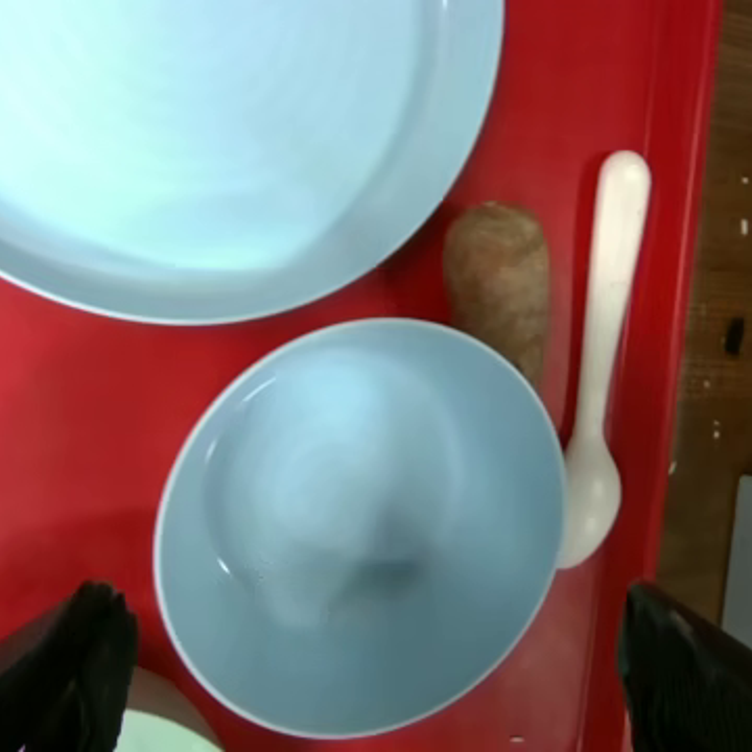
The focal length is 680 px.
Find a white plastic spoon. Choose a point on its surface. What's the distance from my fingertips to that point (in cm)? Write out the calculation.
Where the fingertips would meet: pixel (369, 620), depth ~ 9.5 cm
White plastic spoon: pixel (623, 176), depth ~ 24.1 cm
Ahead = object depth - fingertip depth = 24.1 - 9.5 = 14.6 cm
Right of the fingertips ~ 8.9 cm
Down from the fingertips ~ -10.7 cm
Distance = sqrt(ahead**2 + right**2 + down**2) = sqrt(14.6**2 + 8.9**2 + (-10.7)**2) = 20.2 cm
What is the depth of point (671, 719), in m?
0.081
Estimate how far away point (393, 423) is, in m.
0.226
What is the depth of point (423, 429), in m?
0.227
